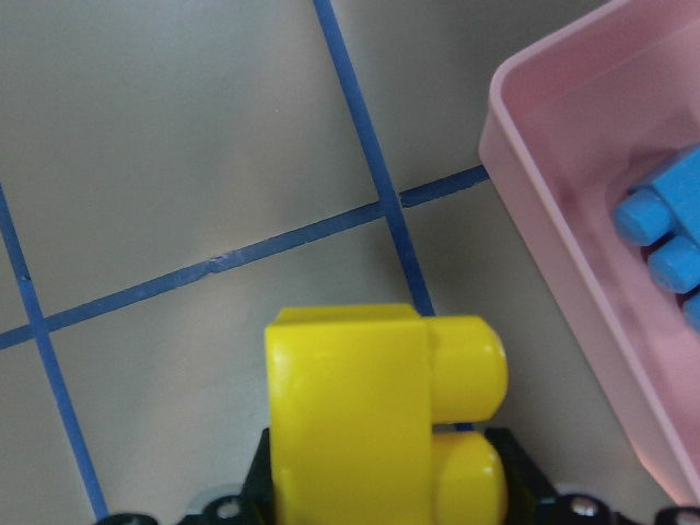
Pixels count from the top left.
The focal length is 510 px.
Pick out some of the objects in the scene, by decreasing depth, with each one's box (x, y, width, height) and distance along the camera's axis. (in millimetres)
1. pink plastic bin: [480, 0, 220, 504], 291 mm
2. blue toy block: [615, 147, 85, 147], 259 mm

